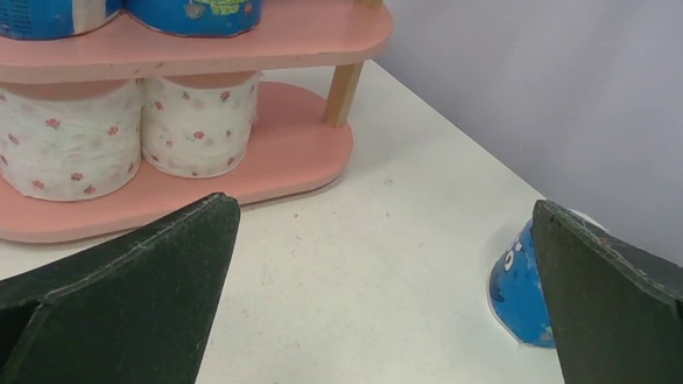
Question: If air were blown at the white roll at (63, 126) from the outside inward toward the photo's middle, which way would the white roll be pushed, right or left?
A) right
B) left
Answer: A) right

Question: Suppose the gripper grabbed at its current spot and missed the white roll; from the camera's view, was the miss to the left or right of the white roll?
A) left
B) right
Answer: B) right

